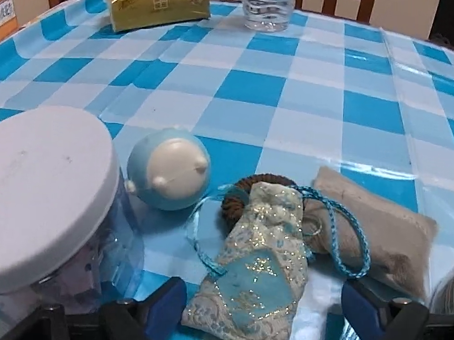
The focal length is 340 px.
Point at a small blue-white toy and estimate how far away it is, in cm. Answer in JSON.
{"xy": [168, 165], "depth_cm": 16.2}
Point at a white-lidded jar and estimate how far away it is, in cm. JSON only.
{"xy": [31, 221], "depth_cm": 9.7}
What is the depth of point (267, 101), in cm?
27.7
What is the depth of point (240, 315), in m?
0.138
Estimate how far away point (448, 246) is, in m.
0.192
